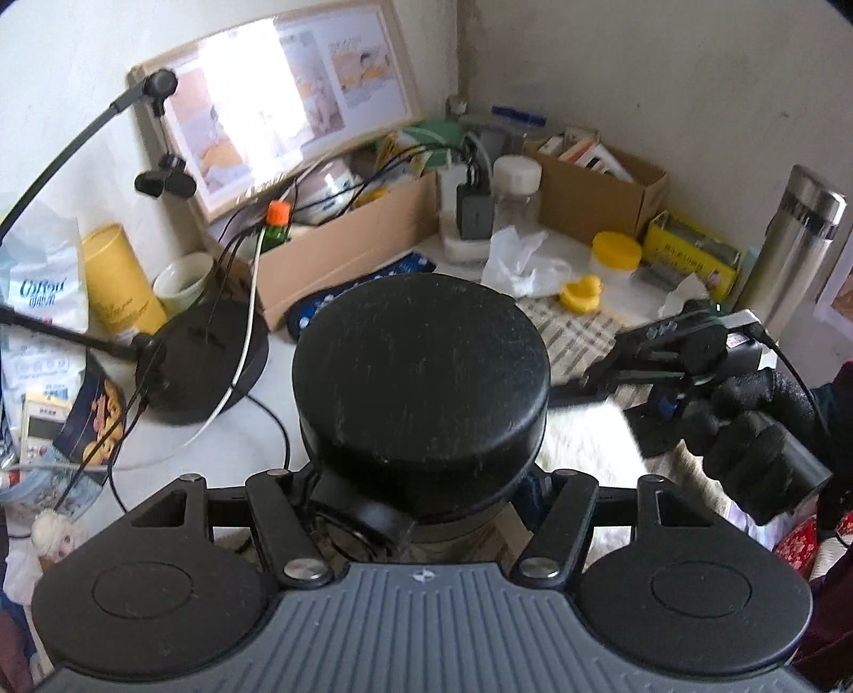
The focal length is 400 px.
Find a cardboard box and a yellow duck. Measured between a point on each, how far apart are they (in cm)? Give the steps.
Cardboard box: pixel (347, 251), depth ≈ 43.4 cm
Yellow duck: pixel (581, 293), depth ≈ 40.7 cm
Offset in the image plane ≈ 26.2 cm
Depth offset = 43.4 − 40.7 = 2.7 cm
Straight-line distance = √(offset in the image plane² + depth offset²) = √(26.2² + 2.7²) = 26.3 cm
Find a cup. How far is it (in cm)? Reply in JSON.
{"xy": [184, 277], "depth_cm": 44.9}
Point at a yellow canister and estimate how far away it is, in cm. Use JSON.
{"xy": [118, 277], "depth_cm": 32.3}
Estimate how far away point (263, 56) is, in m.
0.35
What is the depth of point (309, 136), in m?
0.44
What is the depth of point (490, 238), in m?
0.47
